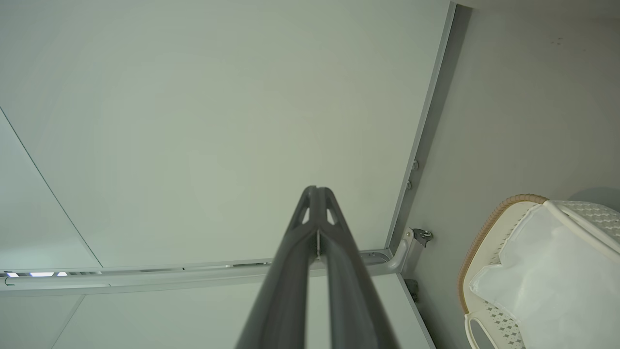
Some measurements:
Looking at this photo, what's the depth of the spot at pixel (182,170)? Give it in centimetres.
Approximately 73.1 centimetres.
Which is nearest the camera out of the spot at pixel (379,128) and the spot at pixel (378,257)?
The spot at pixel (379,128) is nearer.
Of the two, the spot at pixel (418,115) and the spot at pixel (184,83), which one is farther back?
The spot at pixel (418,115) is deeper.
From the camera's viewpoint, is the spot at pixel (344,17) closer in than the spot at pixel (188,145)? True or false?
true
Q: distance between the spot at pixel (344,17) and the spot at pixel (379,128)? Give it in centimetres.
I get 31.2 centimetres.
How far is the spot at pixel (188,145) to the spot at pixel (418,115)? Give it in centimetres.
Around 68.9 centimetres, point to point.
Give an estimate of the distance between the spot at pixel (378,257) and the spot at pixel (182,170). Give it in centimetres.
Estimated: 81.6 centimetres.
